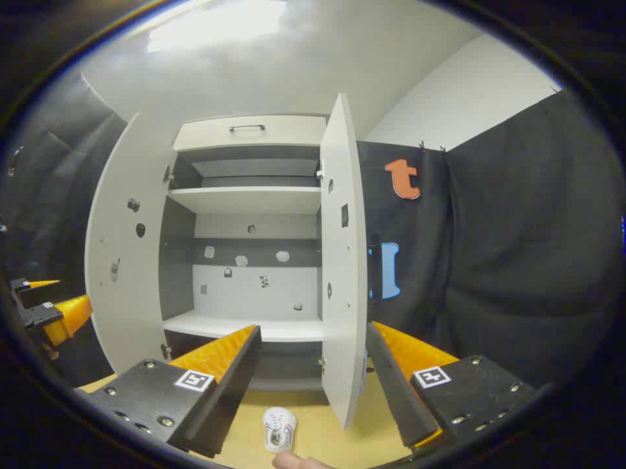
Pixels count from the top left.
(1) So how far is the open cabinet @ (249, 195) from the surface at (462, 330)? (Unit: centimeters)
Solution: 130.2 cm
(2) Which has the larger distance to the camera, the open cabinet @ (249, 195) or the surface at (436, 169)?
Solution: The surface at (436, 169)
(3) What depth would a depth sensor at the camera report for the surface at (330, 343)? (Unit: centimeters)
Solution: 40.3 cm
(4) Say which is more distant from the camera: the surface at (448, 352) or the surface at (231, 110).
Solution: The surface at (231, 110)
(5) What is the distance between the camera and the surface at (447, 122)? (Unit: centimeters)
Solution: 109.5 cm
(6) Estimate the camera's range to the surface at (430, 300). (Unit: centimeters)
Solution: 100.8 cm
